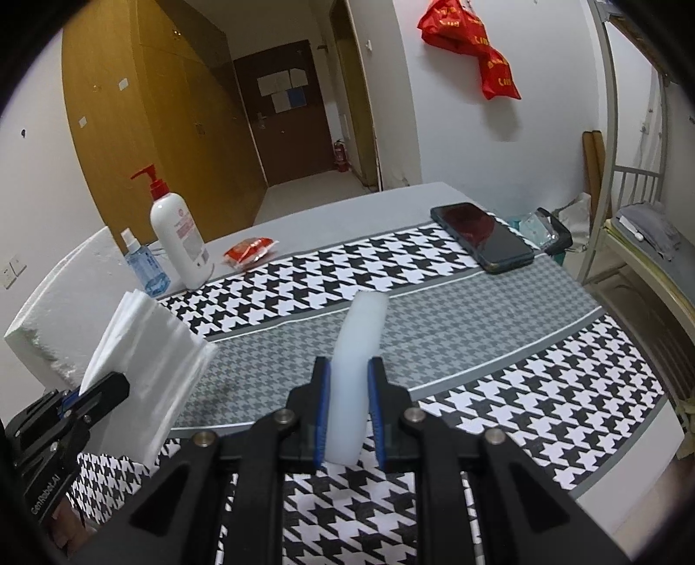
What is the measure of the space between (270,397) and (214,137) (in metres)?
2.325

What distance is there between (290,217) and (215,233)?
4.672ft

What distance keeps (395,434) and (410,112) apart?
4.449 ft

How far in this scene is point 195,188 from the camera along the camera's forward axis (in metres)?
1.385

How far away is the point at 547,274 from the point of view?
243 millimetres

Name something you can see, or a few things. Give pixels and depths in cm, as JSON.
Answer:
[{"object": "whole dark phone", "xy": [482, 237], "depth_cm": 29.8}, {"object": "bench", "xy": [500, 374], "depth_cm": 17.8}, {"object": "red crinkled packet", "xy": [250, 252], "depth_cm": 35.8}, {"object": "small blue spray bottle", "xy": [146, 267], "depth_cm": 35.2}, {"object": "white pump bottle", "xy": [178, 239], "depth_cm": 31.0}]

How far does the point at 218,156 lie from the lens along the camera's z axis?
182.0cm

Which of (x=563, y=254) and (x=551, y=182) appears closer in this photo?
(x=563, y=254)

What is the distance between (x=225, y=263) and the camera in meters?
0.401

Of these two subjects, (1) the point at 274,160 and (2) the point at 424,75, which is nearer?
(2) the point at 424,75

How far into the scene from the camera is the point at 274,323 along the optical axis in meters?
0.271

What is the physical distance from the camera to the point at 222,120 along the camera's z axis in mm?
1947

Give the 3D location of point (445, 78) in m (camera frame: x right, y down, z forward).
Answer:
(0.455, -1.011, 0.869)

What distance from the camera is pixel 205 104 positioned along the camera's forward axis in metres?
1.550

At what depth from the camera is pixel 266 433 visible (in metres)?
0.070

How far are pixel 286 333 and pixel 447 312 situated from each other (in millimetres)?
156

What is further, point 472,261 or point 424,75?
point 424,75

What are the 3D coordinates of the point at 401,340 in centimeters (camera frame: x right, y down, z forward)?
(4.6, 3.8, 22.5)
